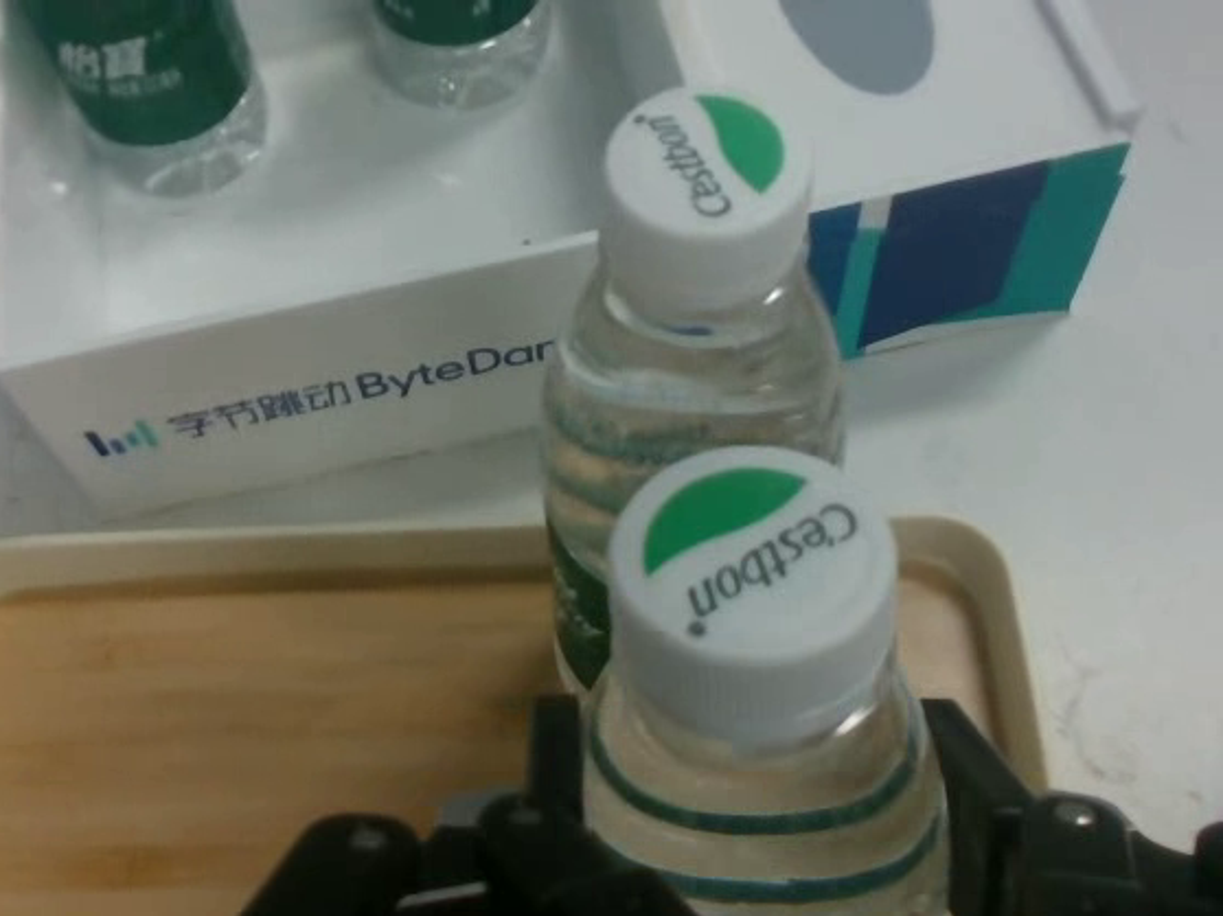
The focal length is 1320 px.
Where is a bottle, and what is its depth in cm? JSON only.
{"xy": [700, 349], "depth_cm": 21.2}
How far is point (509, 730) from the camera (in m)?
0.357
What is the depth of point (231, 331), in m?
0.340
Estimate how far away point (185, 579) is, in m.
0.384
